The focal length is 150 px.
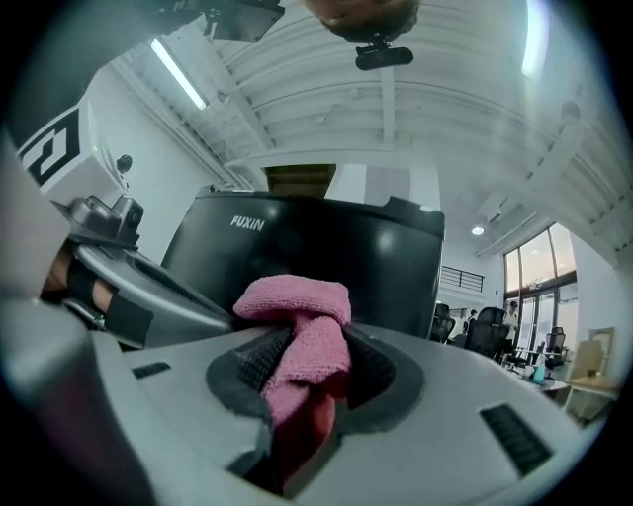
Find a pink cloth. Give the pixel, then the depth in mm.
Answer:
(296, 309), 99 mm

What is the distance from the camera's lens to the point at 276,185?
2.726 meters

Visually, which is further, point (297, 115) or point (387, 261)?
point (297, 115)

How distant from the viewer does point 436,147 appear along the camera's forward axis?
1156mm

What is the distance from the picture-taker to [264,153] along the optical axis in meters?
2.034

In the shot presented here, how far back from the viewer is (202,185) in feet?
8.591

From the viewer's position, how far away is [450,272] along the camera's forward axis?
213.33 inches

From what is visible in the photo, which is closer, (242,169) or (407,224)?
(407,224)

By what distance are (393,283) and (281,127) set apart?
96.85 inches

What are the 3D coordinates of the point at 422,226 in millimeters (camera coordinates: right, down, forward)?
(111, -23, 132)

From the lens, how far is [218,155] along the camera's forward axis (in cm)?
254.5

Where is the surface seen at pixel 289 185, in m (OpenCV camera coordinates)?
(-0.452, -1.187, 2.616)

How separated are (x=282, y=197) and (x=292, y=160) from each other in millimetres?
2226

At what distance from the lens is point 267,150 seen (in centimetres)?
202.5

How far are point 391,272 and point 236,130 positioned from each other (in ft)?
9.725

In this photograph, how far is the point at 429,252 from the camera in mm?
126

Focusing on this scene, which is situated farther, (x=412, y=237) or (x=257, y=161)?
(x=257, y=161)

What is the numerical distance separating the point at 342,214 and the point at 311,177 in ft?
7.866
